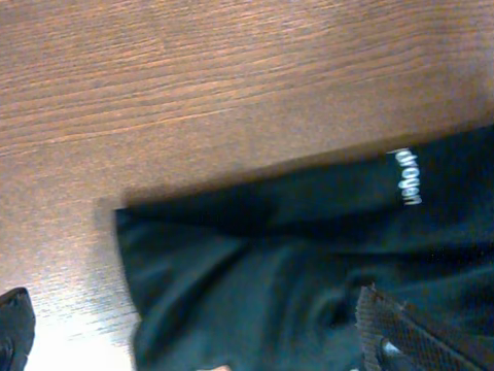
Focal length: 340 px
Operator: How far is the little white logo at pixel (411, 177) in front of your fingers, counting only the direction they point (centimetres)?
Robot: 16.9
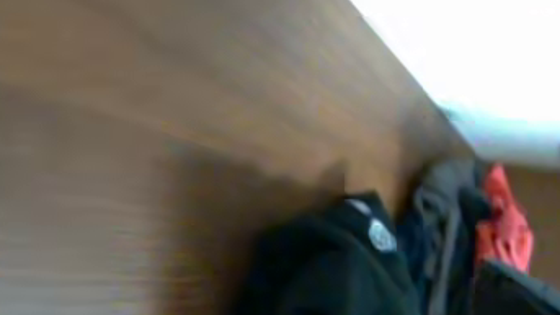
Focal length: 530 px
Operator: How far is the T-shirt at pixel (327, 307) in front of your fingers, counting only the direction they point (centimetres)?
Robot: 13.5
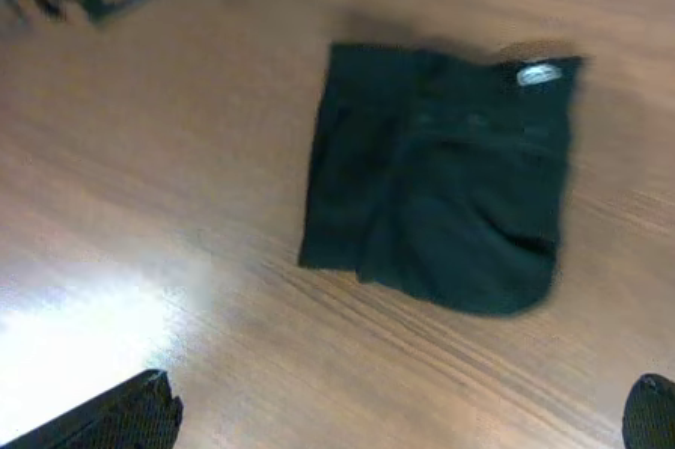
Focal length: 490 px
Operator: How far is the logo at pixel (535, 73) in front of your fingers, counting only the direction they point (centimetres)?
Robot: 32.8
